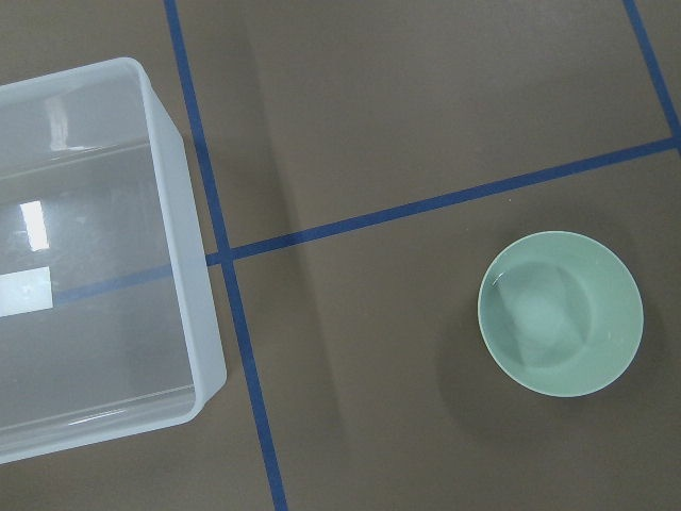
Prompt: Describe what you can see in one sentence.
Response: A pale green round bowl and a clear plastic bin, partly out of frame, sit on a brownish-grey surface marked with blue lines.

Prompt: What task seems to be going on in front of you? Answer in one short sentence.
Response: No task is clearly under way, as the items are just resting on the surface and nothing is being handled.

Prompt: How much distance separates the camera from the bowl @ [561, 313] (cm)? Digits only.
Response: 39.7

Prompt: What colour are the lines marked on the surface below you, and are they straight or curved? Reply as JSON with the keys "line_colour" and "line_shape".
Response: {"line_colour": "blue", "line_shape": "straight"}

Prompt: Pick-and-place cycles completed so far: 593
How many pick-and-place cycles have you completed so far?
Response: 593 cycles

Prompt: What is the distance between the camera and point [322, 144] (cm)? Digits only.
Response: 42.2

